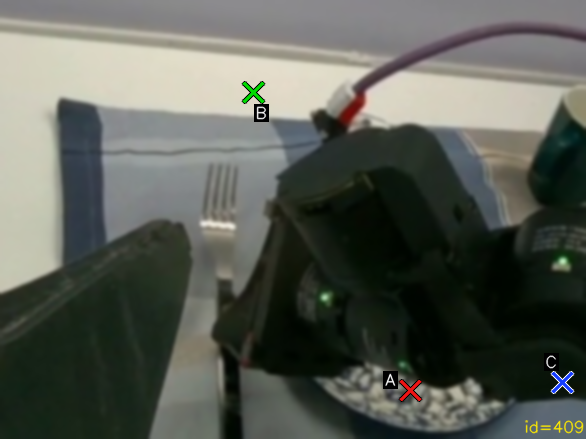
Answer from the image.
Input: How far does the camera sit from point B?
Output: The estimated depth of point B from the camera is 0.738 m.
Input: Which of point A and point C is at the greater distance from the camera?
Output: Ranking point A and point C by depth, the farther comes out as point A.
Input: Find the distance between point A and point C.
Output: Point A and point C are 0.243 m apart.
